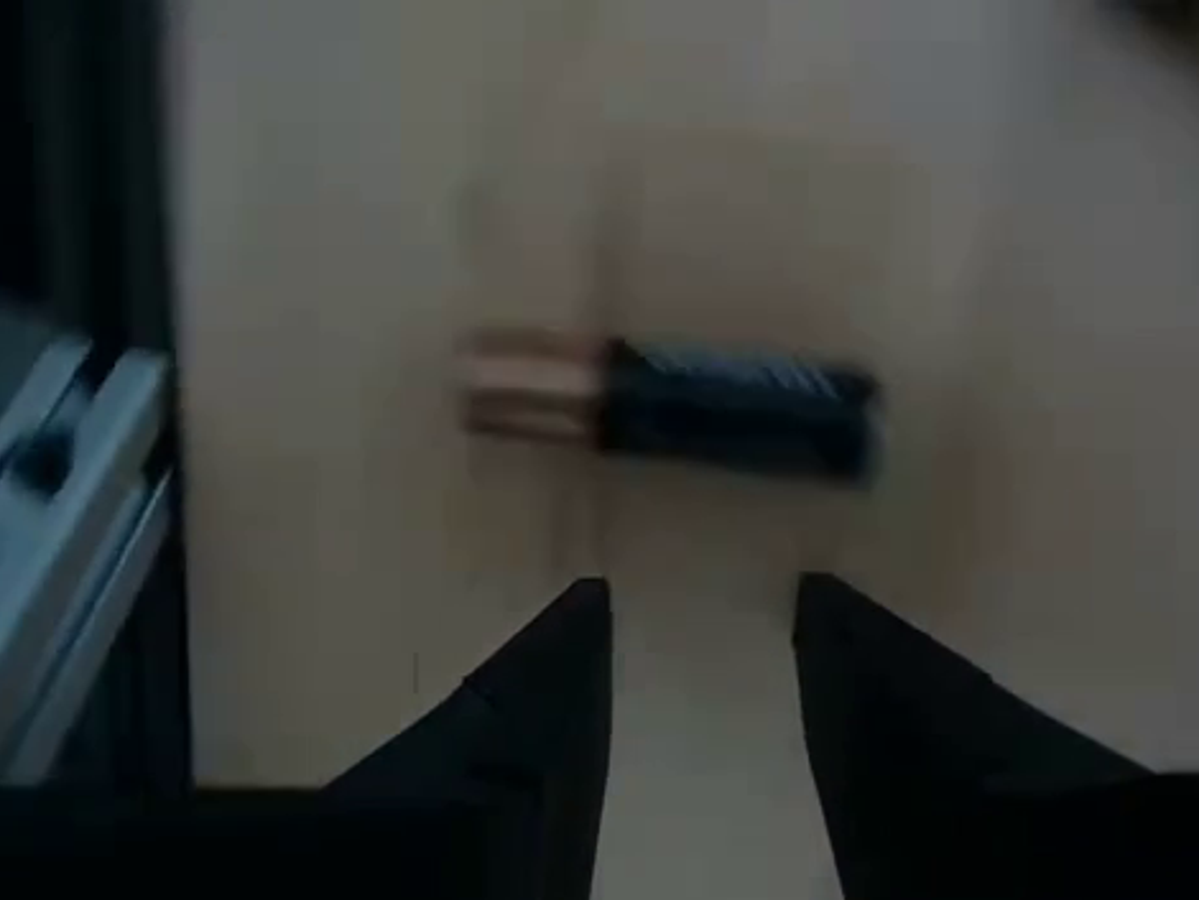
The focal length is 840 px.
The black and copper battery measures 1.4cm across.
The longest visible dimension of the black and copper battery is 5.3cm.
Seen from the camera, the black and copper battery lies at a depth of 10.1cm.
